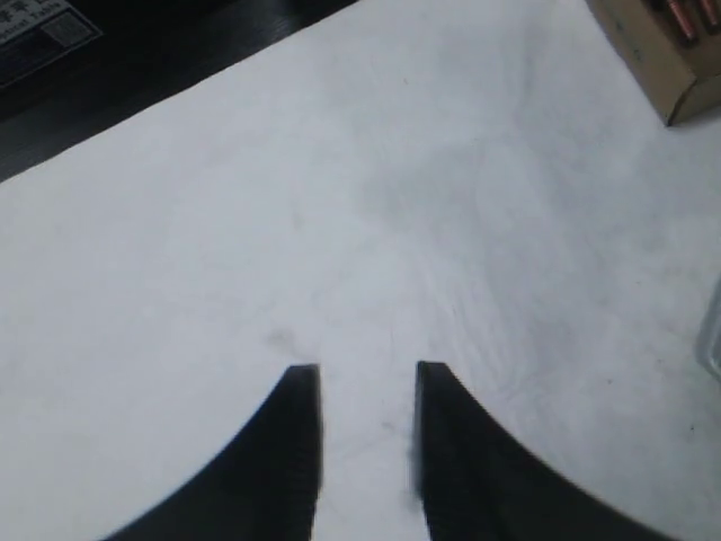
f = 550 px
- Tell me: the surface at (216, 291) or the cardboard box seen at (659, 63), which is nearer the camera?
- The cardboard box seen at (659, 63) is the nearer one.
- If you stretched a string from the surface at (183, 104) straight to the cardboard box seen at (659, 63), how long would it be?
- Just about 32.1 cm.
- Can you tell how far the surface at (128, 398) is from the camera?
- Close to 38.1 cm.
